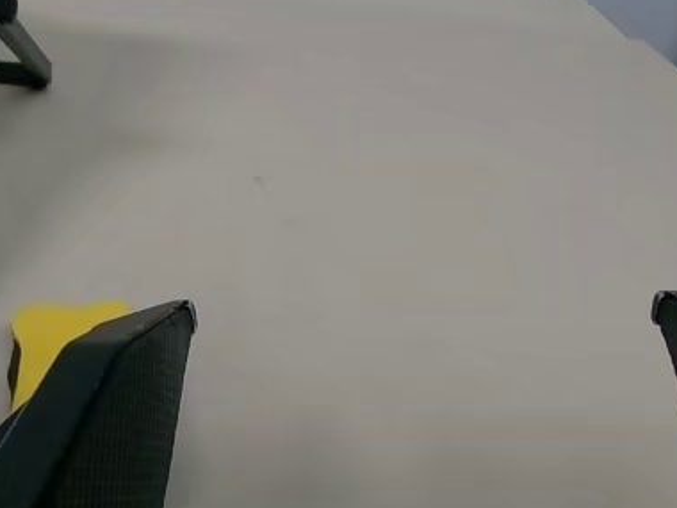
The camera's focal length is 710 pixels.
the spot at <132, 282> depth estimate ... 23 centimeters.
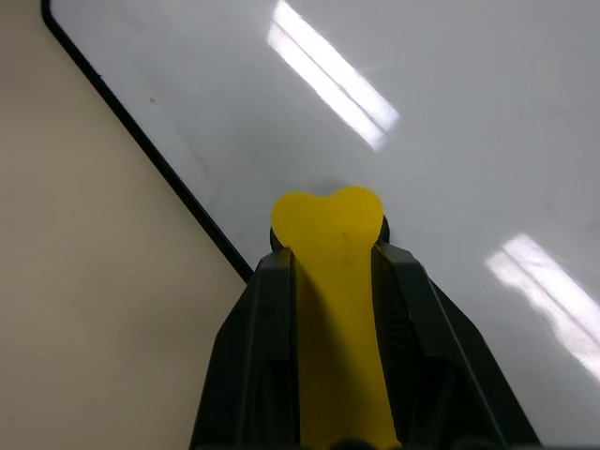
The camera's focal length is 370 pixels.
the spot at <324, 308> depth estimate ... 9 centimeters.
